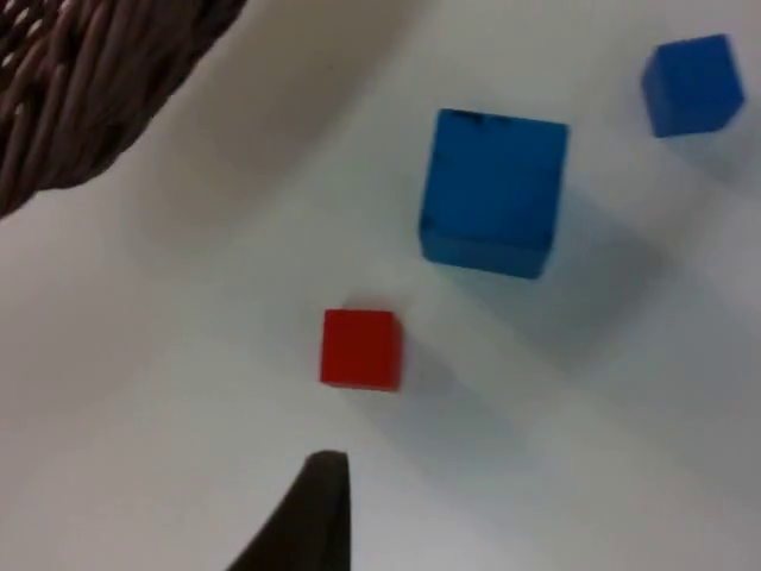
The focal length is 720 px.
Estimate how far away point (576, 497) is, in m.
0.291
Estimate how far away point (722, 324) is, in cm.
30.0
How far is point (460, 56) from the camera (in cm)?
33.7
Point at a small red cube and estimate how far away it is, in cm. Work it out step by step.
Pixel: (360, 347)
Edge pixels: (359, 388), (364, 310)
Apparent span = √((364 - 359)² + (388 - 310)²) = 78 px
Actual span ≈ 3.1 cm
Distance from the camera = focal length × actual span / apparent span = 720 × 3.1 / 78 = 28.6 cm
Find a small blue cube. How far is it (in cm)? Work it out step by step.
Pixel: (693, 85)
Edge pixels: (683, 41), (701, 132)
Apparent span = √((701 - 683)² + (132 - 41)²) = 93 px
Actual span ≈ 3.9 cm
Distance from the camera = focal length × actual span / apparent span = 720 × 3.9 / 93 = 30.2 cm
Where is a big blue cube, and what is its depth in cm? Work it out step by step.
Pixel: (494, 190)
Edge pixels: (480, 270), (502, 115)
Apparent span = √((502 - 480)² + (270 - 115)²) = 157 px
Actual span ≈ 6.3 cm
Distance from the camera = focal length × actual span / apparent span = 720 × 6.3 / 157 = 28.9 cm
